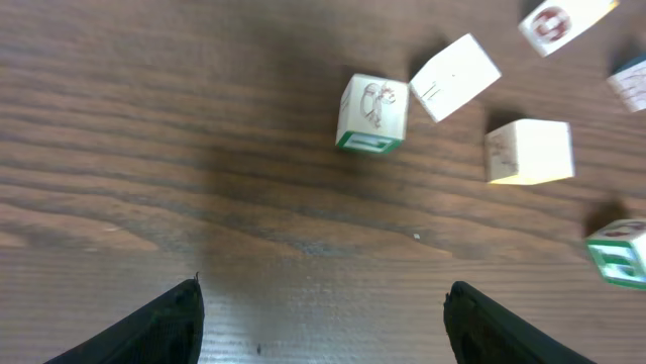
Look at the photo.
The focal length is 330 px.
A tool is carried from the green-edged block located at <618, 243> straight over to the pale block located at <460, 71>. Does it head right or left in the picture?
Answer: Left
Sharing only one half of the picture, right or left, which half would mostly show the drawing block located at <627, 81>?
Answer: Right
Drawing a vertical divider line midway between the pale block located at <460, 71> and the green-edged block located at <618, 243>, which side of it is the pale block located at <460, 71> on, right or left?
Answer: Left
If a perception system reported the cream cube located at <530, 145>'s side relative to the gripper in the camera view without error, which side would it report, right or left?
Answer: Right
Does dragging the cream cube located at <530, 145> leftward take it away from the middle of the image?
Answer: No
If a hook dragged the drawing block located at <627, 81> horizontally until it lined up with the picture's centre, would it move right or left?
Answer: Left
